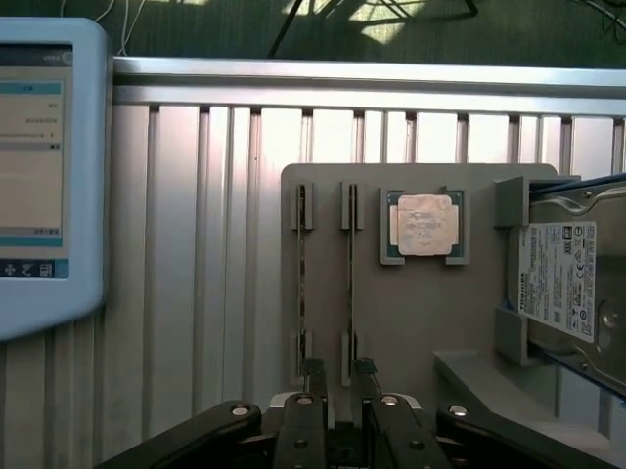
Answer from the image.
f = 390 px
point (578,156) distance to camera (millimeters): 293
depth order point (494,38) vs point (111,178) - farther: point (494,38)
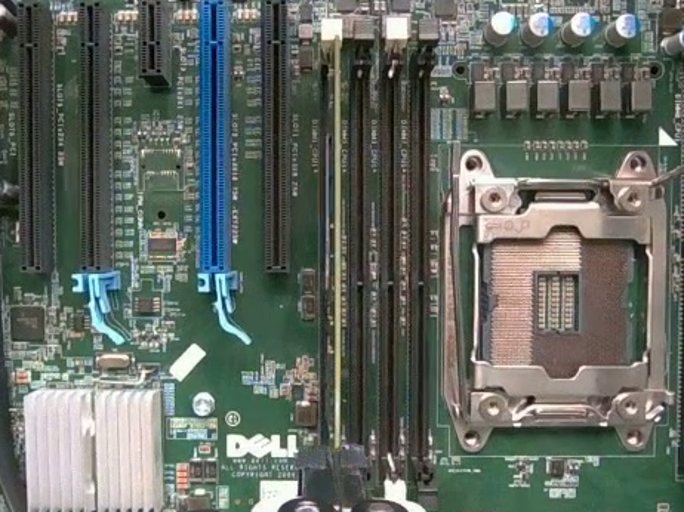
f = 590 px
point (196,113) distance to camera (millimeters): 198
